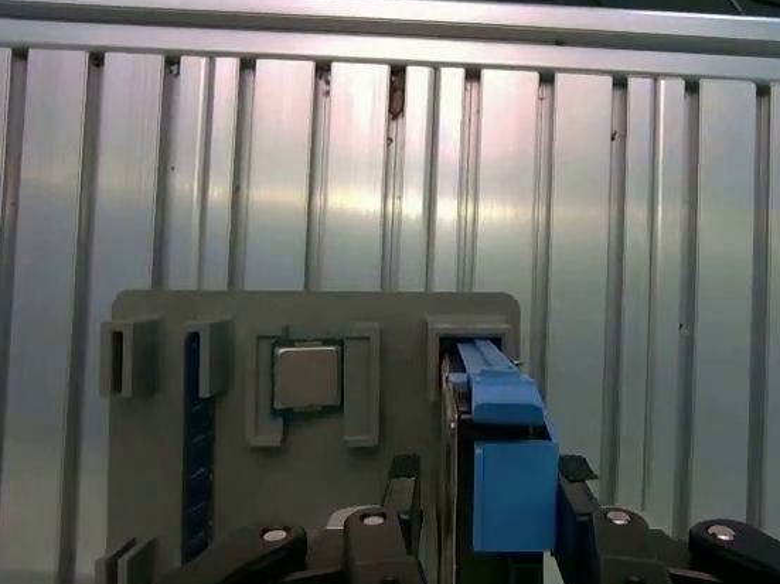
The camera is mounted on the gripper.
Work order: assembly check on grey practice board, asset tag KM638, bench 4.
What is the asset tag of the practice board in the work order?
KM638
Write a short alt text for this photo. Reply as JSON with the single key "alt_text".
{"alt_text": "A black gripper beside a blue part at a grey board with a square silver chip, on a ridged metal surface."}
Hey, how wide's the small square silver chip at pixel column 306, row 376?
About 3.2 centimeters
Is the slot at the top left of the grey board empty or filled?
Empty
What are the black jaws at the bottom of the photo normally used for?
They are used to grip and hold objects so they can be moved or placed.
